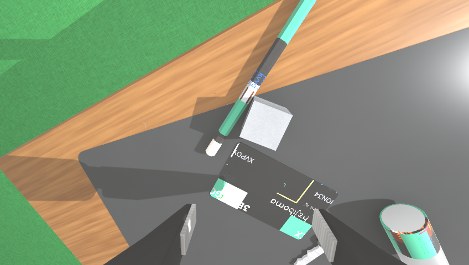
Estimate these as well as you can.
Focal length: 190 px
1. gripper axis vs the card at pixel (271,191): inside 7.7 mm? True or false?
false
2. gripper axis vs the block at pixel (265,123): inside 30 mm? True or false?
false
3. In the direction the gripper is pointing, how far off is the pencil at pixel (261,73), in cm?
3.0 cm
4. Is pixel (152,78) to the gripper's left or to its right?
left
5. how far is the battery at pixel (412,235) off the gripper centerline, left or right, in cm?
right 10.1 cm
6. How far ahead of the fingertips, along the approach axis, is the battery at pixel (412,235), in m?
0.009 m
